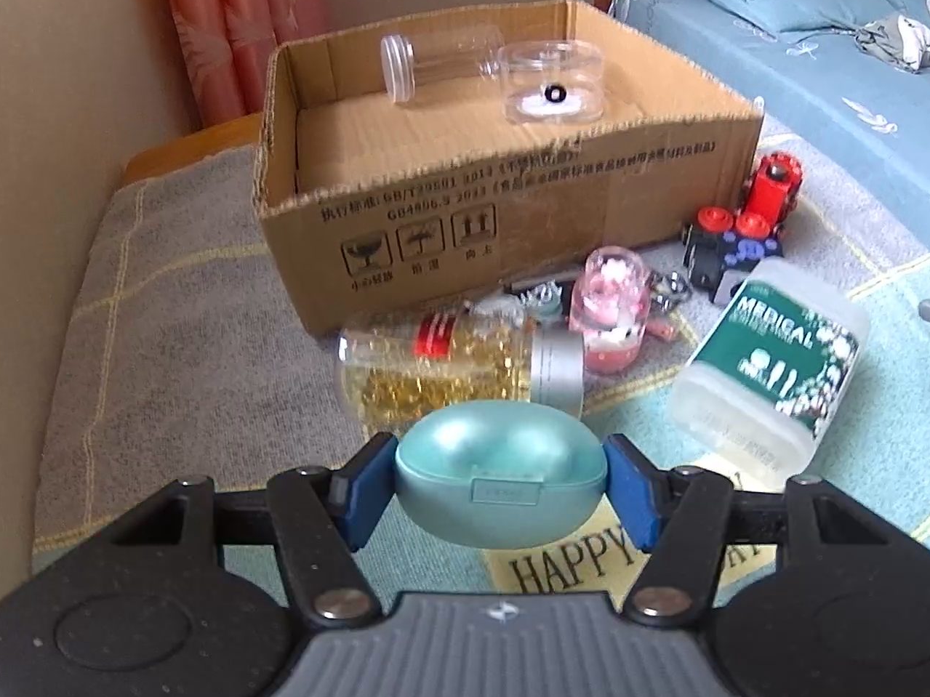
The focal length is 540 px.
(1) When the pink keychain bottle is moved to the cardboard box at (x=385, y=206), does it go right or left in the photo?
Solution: left
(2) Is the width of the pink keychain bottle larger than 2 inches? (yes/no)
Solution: no
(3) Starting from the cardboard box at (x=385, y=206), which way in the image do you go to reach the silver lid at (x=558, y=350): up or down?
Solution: down
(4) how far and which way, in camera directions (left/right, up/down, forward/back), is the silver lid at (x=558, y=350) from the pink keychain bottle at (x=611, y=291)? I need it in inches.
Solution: left 0.9, down 0.9 and back 0.7
